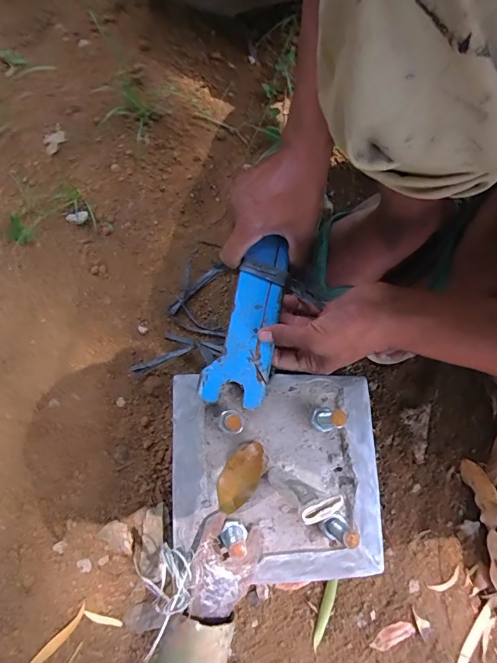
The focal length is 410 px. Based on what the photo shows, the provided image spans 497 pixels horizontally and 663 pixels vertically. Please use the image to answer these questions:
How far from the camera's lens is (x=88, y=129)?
567 mm

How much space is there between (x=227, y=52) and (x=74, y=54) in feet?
0.732

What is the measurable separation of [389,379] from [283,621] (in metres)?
0.297

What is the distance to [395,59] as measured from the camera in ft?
0.634

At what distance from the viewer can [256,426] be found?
1.374 ft

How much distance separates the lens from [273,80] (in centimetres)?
55.5

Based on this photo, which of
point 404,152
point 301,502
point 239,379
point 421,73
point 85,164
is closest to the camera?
point 421,73

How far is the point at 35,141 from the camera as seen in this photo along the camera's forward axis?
560 mm

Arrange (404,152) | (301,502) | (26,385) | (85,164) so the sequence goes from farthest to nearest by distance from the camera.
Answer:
(85,164), (26,385), (301,502), (404,152)

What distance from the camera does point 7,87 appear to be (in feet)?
1.946

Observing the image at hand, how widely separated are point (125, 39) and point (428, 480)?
2.327ft

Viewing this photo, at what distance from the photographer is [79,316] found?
519 mm

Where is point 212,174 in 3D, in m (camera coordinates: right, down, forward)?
(-0.050, -0.217, 0.568)

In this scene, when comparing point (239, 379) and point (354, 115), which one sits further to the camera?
point (239, 379)

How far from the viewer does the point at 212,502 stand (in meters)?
0.399

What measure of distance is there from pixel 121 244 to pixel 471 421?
1.650ft

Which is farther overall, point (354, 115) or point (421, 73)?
point (354, 115)

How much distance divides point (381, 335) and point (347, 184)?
0.933ft

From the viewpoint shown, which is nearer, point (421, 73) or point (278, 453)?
point (421, 73)

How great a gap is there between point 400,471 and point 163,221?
1.424ft

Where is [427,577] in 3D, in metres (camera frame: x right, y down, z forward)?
(0.201, 0.275, 0.460)

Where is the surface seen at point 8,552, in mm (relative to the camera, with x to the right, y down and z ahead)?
(-264, 243, 452)

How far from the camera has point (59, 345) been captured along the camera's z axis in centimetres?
50.7
